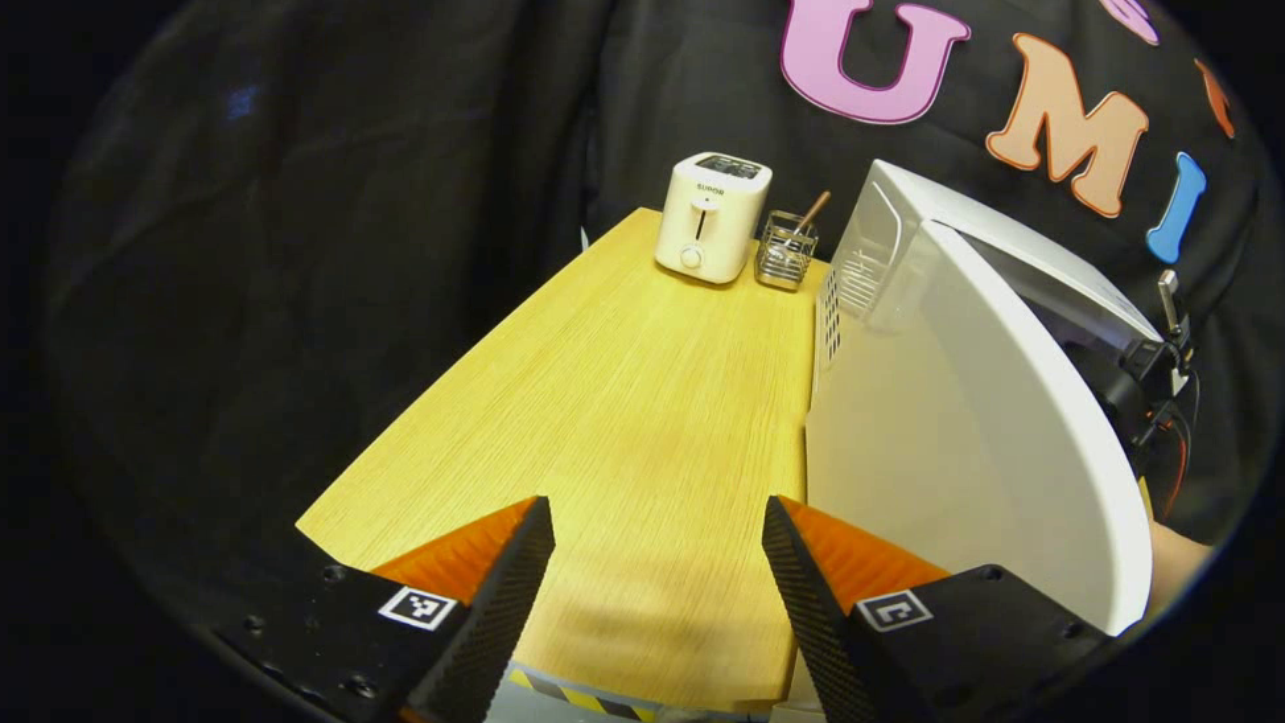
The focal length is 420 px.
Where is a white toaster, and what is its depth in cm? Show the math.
Location: (712, 216)
Edge pixels: (664, 205), (753, 228)
Apparent size = sqrt((753 - 664)^2 + (228 - 205)^2) = 92 px
True size: about 12.0 cm
Distance = focal length * true size / apparent size = 420 * 12.0 / 92 = 54.8 cm
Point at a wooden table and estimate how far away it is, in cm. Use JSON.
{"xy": [624, 410], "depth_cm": 36.1}
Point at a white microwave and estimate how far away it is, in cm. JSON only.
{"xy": [874, 238], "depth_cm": 36.1}
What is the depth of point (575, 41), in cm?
53.1
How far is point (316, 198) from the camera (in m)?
0.282
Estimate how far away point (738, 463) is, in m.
0.334
